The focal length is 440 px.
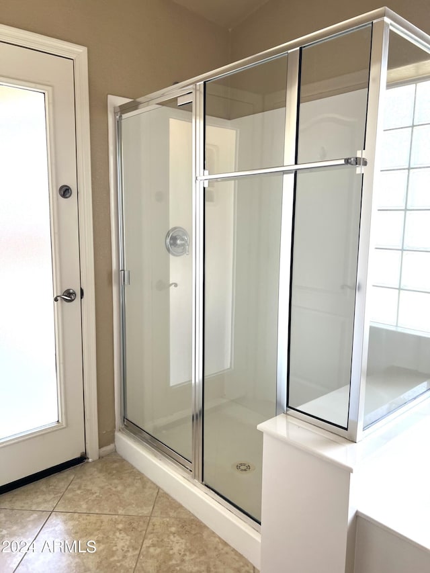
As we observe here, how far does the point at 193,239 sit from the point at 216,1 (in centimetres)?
156

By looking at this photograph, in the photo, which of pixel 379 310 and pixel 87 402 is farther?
pixel 87 402

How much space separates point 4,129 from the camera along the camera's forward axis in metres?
2.01

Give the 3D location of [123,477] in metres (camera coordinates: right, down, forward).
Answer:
(-0.48, 1.01, 2.32)

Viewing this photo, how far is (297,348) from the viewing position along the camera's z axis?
1.62m

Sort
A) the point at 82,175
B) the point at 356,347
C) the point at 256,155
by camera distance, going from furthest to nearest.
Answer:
1. the point at 82,175
2. the point at 256,155
3. the point at 356,347

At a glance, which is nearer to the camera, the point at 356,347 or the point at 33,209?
the point at 356,347

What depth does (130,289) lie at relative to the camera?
2459mm

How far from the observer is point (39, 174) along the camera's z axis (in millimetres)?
2141

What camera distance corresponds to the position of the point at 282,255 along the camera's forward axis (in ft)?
5.19

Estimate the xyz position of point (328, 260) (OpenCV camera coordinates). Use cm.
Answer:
(41, -9, 157)

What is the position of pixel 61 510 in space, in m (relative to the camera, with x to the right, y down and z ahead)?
(-0.72, 1.05, 2.06)

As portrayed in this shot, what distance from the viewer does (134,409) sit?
2531mm

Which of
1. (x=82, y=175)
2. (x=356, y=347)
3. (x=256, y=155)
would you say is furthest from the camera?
(x=82, y=175)

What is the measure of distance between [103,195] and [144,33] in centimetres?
91

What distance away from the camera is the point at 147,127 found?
2246 mm

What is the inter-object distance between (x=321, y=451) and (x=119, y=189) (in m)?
1.71

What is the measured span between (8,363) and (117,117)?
138 centimetres

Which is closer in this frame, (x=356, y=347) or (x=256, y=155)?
(x=356, y=347)

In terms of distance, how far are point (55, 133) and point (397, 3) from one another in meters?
1.68

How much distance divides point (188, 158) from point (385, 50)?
0.98 metres

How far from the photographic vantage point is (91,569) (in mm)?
1727

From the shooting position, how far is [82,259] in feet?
7.59
